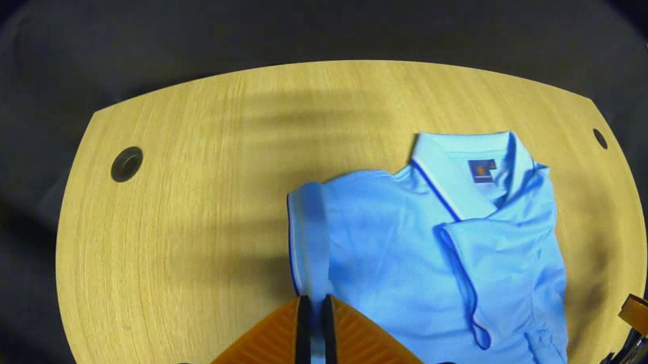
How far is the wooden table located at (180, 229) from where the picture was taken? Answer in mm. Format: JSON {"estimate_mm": 242}
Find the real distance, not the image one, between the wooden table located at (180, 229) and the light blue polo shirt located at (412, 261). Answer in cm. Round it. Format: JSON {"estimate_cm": 24}
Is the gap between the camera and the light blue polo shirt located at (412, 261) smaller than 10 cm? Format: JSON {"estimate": false}
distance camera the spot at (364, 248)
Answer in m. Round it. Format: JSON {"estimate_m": 0.22}
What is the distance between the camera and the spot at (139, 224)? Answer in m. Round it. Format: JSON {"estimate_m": 0.25}
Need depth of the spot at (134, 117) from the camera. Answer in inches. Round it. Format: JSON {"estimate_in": 13}
